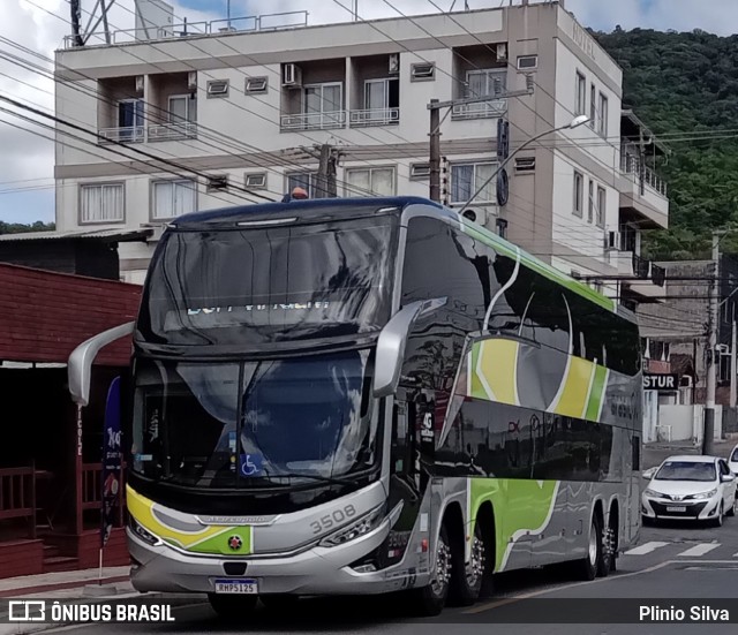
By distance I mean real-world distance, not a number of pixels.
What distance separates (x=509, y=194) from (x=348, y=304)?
30.3 m

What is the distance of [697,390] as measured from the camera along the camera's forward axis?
7475cm

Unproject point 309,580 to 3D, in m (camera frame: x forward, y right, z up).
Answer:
(12.66, -0.55, -2.42)

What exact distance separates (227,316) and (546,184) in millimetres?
30315

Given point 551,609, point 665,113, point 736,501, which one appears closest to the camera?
point 551,609

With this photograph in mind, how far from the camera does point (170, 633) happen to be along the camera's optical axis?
43.2 ft

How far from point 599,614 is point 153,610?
4861 millimetres

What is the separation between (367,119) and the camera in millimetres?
45000

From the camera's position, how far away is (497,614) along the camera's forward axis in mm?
14867

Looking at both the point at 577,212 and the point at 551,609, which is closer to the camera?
the point at 551,609

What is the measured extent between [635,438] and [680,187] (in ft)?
183

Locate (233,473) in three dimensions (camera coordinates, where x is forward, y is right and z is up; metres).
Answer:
(12.99, -1.28, -1.47)

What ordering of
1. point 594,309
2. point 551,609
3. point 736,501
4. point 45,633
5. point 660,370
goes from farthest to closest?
point 660,370
point 736,501
point 594,309
point 551,609
point 45,633

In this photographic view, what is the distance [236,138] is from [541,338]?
29.4 meters

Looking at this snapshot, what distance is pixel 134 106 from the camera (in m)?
48.6

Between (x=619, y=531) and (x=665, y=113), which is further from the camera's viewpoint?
(x=665, y=113)

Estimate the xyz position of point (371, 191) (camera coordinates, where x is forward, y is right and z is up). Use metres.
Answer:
(44.31, 0.09, 4.05)

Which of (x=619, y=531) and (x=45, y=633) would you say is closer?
(x=45, y=633)

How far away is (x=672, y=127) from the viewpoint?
75.1m

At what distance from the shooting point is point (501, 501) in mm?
16438

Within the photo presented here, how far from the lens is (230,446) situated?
42.8ft

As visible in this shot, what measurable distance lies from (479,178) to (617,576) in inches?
880

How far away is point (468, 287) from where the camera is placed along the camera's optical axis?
1544 cm
